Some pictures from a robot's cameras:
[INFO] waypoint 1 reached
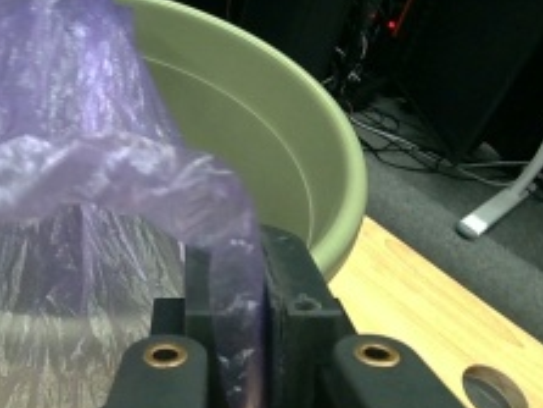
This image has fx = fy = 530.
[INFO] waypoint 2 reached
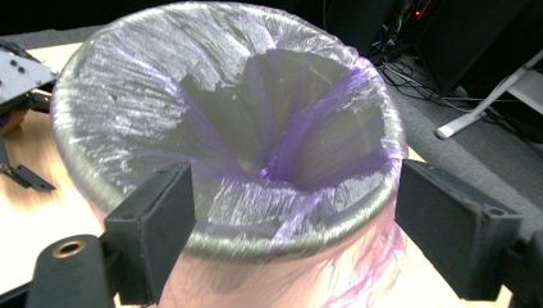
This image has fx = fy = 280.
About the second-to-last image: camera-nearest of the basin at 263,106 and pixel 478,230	the basin at 263,106
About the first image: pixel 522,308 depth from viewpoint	1.5 metres
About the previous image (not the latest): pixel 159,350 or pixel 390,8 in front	pixel 159,350
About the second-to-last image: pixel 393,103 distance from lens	2.2 metres
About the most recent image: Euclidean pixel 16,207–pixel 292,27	0.3 metres
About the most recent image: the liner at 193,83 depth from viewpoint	0.2 metres
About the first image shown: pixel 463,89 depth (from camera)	1.8 metres
